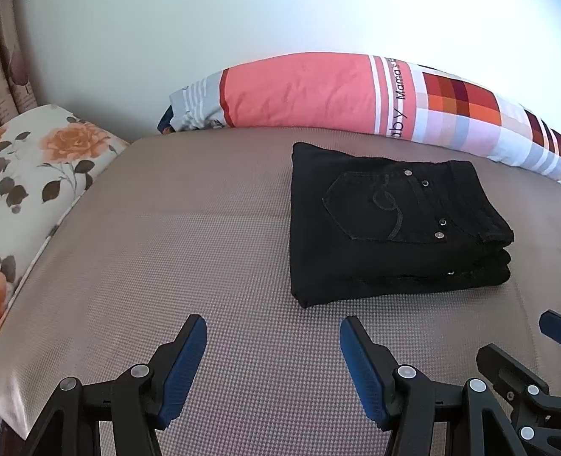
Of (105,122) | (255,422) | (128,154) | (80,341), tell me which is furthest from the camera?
(105,122)

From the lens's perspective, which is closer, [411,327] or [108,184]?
[411,327]

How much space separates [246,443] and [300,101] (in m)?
0.51

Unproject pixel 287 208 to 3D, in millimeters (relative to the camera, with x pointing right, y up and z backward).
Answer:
(9, 24, -321)

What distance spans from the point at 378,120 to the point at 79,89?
840 millimetres

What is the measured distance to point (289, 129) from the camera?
49.6 cm

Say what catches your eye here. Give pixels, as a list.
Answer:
- black pants (394, 222)

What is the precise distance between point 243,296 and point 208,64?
0.54 metres

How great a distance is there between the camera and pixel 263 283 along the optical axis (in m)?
0.24

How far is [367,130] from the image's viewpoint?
46.1 centimetres

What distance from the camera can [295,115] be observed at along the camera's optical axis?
47.6cm

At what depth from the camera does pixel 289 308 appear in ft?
0.73

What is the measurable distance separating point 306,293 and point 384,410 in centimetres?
15.7

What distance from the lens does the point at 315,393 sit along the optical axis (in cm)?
16.9

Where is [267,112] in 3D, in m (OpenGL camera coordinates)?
(-0.023, 0.230, -0.484)

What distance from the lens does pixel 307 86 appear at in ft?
1.45

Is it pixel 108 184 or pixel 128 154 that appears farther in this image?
pixel 128 154

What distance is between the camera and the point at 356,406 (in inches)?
6.24
